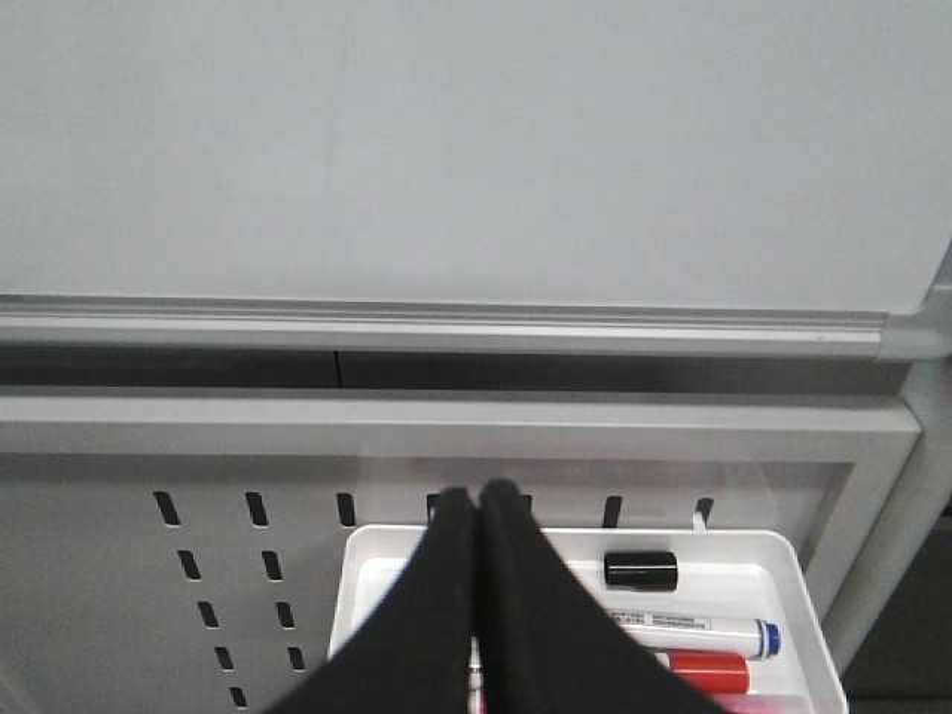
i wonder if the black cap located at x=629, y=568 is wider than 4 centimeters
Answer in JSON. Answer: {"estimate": false}
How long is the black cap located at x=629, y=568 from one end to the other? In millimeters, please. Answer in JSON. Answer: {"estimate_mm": 32}
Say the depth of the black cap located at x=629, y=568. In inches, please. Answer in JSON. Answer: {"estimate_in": 13.1}
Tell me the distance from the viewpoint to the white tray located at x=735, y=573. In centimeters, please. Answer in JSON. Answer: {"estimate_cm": 33.1}
